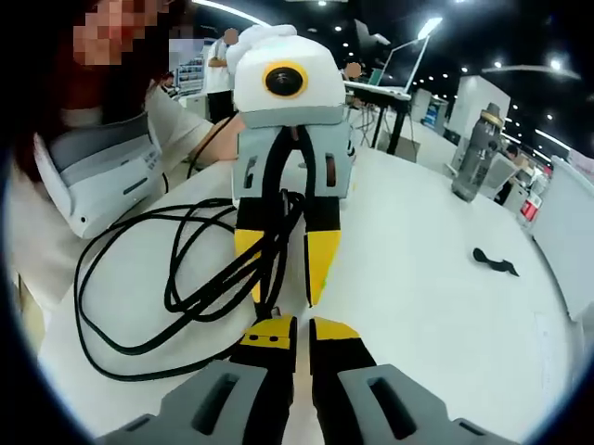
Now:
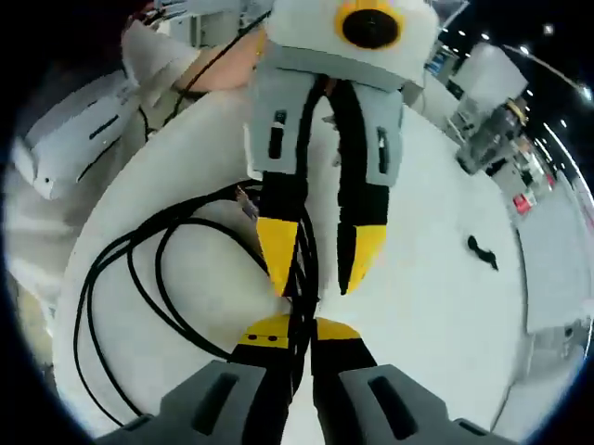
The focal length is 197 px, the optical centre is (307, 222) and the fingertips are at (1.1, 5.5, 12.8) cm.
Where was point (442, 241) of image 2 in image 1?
[444, 259]
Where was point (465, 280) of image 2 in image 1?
[481, 289]
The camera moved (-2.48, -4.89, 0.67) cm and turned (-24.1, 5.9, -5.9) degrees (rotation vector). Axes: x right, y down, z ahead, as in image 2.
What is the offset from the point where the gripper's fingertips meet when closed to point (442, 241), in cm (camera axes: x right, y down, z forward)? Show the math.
Same point in image 1: (444, 259)
Lens distortion: too large to triangulate
Depth by eye ~ 19.9 cm
Right of the camera ~ 16.5 cm
Down from the camera ~ 2.3 cm
Offset = (right, down, depth) - fingertips = (16.5, 2.3, 19.9) - (1.1, 5.5, 12.8) = (15.4, -3.2, 7.1) cm
Between the fingers? no
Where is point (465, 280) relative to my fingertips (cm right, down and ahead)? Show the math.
Same point in image 1: (481, 289)
Lens distortion: too large to triangulate
Depth by eye ~ 18.6 cm
Right of the camera ~ 20.5 cm
Down from the camera ~ 7.5 cm
Offset = (right, down, depth) - fingertips = (20.5, 7.5, 18.6) - (1.1, 5.5, 12.8) = (19.4, 2.0, 5.8) cm
Between the fingers? no
